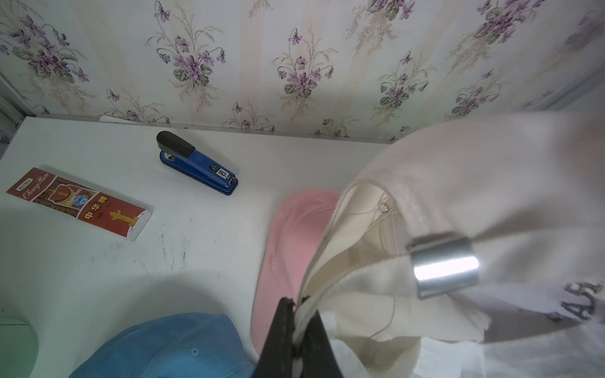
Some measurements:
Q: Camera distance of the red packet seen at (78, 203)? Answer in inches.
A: Looks like 13 inches.
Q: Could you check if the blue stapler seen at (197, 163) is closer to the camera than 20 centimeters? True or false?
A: false
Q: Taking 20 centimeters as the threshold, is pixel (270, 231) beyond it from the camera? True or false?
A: true
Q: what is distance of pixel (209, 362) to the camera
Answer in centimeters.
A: Around 22 centimeters.
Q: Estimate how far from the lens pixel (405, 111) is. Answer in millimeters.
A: About 547 millimeters from the camera.
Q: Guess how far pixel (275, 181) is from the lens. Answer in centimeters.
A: It's 45 centimeters away.
